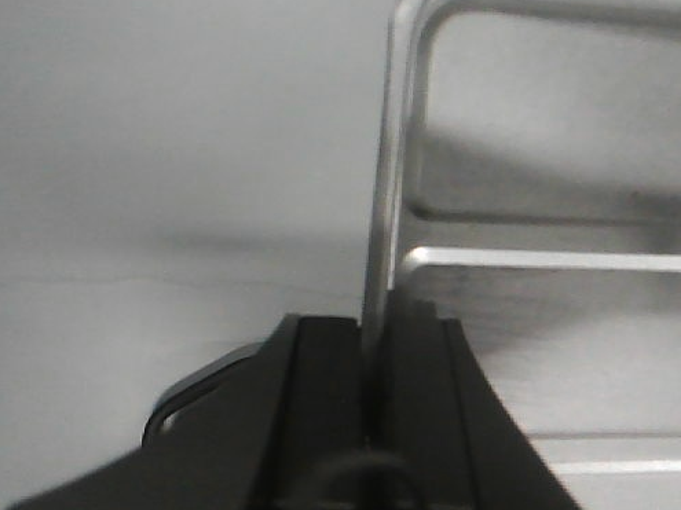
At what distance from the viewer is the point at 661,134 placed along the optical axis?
16.3 cm

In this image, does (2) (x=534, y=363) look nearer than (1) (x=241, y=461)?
No

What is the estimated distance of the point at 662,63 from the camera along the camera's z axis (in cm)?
15.8

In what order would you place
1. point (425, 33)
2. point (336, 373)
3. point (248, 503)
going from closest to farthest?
point (248, 503)
point (336, 373)
point (425, 33)

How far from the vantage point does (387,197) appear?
0.428ft

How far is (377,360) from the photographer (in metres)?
0.108

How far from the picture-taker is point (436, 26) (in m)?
0.156

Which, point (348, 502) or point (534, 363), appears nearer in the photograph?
point (348, 502)

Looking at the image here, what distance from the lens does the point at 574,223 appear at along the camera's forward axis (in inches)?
6.70

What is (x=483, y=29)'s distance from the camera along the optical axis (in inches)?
6.03

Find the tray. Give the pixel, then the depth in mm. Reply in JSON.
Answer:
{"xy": [621, 194], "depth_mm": 166}

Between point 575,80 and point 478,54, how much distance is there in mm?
24

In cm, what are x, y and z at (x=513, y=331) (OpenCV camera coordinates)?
(4.1, 1.8, 15.9)

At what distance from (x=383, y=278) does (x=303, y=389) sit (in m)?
0.034

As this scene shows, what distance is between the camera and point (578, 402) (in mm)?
167

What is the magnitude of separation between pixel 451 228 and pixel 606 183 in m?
0.039

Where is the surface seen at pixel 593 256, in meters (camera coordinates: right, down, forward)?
(0.058, 0.000, 0.153)
